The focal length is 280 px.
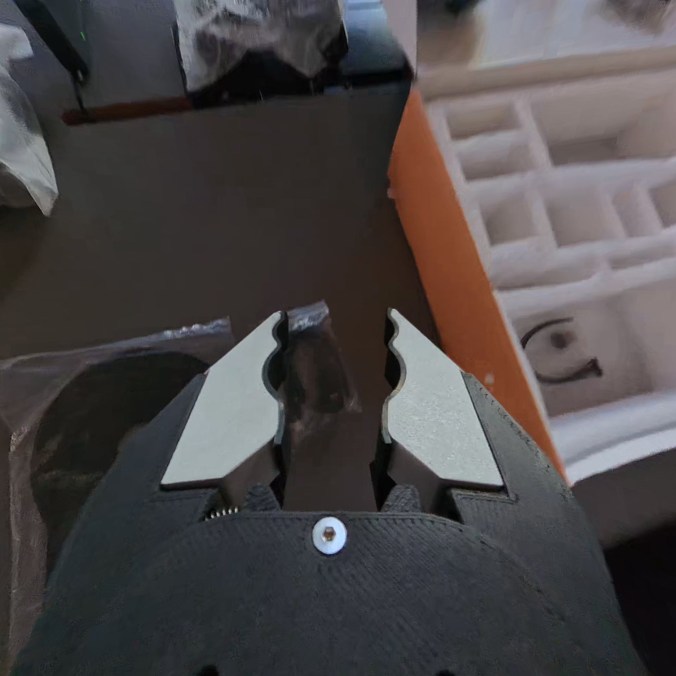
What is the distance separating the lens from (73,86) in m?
0.280

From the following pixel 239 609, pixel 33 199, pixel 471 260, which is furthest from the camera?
pixel 33 199

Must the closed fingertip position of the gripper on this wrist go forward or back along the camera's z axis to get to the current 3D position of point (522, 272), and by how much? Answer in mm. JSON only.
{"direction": "forward", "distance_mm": 65}

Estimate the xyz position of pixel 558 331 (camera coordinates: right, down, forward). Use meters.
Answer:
(0.203, -0.006, 0.261)

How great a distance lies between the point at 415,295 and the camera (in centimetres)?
26.8

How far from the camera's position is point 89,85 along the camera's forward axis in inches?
11.22

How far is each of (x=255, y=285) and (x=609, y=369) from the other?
0.332m

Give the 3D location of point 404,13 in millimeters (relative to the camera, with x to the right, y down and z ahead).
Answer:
(47, -229, 201)

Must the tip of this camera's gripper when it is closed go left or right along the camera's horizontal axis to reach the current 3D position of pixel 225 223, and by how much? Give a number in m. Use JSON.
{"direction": "left", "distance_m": 0.105}

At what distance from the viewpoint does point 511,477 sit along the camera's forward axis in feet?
0.206

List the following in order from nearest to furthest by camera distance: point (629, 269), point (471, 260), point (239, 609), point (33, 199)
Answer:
point (239, 609) < point (471, 260) < point (629, 269) < point (33, 199)

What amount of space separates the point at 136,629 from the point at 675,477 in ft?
1.316

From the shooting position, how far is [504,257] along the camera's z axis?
0.667ft

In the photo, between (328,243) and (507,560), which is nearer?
(507,560)

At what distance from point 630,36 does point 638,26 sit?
0.65 inches

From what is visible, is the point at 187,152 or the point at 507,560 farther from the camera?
the point at 187,152

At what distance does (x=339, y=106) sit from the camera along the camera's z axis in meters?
0.304

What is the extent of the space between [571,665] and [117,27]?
52.8cm

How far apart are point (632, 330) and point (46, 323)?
51.9 centimetres

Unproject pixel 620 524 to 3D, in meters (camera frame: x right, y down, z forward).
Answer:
(0.241, 0.159, 0.242)

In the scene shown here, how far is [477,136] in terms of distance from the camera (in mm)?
218

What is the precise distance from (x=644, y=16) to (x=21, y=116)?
54.8cm

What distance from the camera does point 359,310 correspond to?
0.858 ft

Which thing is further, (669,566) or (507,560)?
(669,566)

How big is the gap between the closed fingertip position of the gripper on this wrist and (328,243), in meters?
0.142

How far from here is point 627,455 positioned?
0.170 meters

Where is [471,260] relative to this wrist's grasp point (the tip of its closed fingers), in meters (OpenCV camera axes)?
(0.089, -0.037, 0.036)
